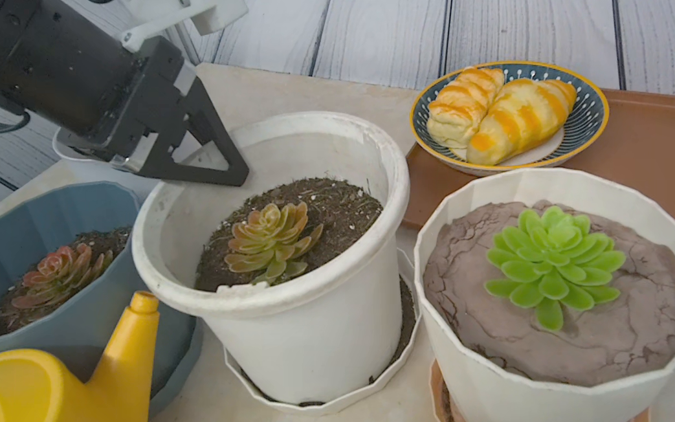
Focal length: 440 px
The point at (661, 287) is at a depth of 18.8 centimetres.
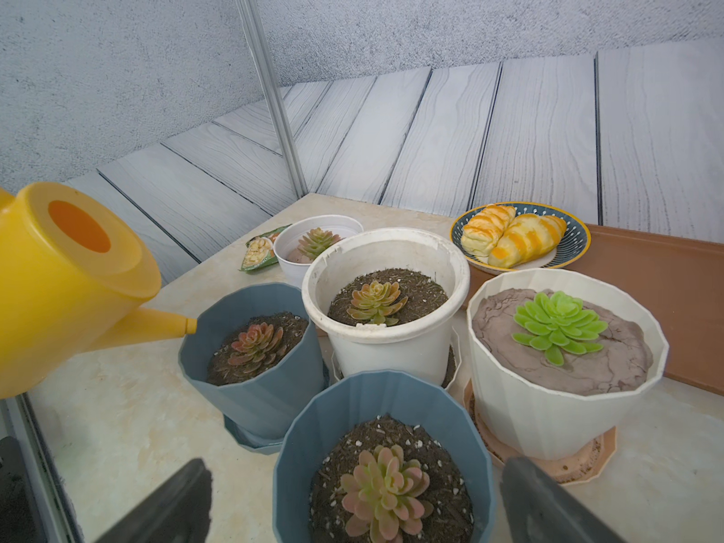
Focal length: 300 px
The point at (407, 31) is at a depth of 57.5 centimetres.
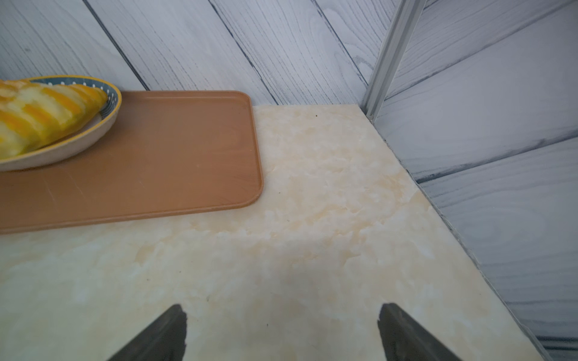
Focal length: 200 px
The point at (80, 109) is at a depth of 26.3 centimetres.
